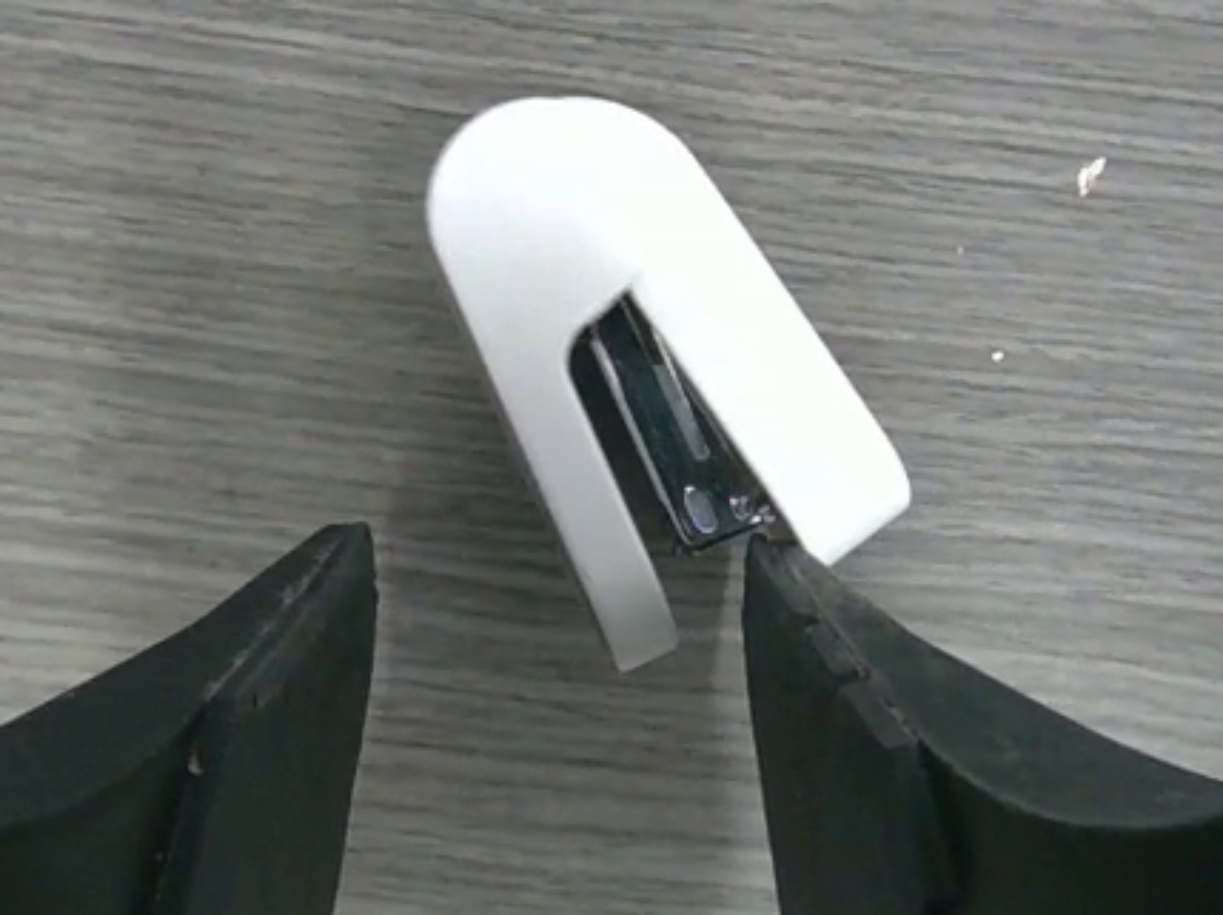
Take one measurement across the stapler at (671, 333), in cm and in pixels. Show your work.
Actual span ≈ 3.6 cm
Edge pixels: (505, 417), (781, 279)
Apparent span = √((781 - 505)² + (417 - 279)²) = 309 px
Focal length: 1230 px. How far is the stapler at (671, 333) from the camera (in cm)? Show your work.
Depth = focal length · actual span / apparent span = 1230 · 3.6 / 309 = 14.3 cm
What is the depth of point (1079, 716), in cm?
16.4
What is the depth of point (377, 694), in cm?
16.1
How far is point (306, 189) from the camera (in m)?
0.164
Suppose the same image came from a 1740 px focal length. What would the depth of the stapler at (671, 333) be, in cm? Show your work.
Depth = focal length · actual span / apparent span = 1740 · 3.6 / 309 = 20.3 cm
